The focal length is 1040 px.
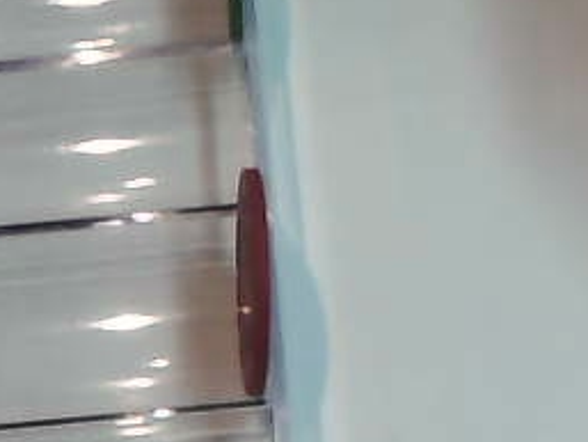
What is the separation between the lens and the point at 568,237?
0.679ft

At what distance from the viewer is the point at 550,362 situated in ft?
0.627

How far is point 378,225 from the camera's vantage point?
0.210 metres

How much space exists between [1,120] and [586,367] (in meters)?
0.132

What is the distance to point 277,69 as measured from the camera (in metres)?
0.234

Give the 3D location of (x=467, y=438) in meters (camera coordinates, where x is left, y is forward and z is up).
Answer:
(-0.031, 0.183, -0.039)

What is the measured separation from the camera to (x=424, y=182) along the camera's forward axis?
216 millimetres

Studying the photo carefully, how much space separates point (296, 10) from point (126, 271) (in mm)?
78

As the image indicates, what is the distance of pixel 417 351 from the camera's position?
19.3 centimetres

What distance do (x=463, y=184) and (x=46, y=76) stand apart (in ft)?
0.310

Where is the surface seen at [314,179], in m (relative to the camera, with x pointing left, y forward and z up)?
(-0.004, 0.217, 0.008)

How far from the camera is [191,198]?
21.4 centimetres

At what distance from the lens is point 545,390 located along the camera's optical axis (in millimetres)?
188

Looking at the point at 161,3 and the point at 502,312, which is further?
the point at 161,3

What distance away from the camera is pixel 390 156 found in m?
0.219

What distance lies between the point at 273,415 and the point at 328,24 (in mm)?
99

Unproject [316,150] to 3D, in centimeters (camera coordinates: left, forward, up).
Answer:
(-0.5, 22.1, 1.5)

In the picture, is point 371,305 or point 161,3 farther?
point 161,3

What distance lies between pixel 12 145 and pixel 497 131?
10.2 centimetres

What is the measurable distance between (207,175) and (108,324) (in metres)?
0.039
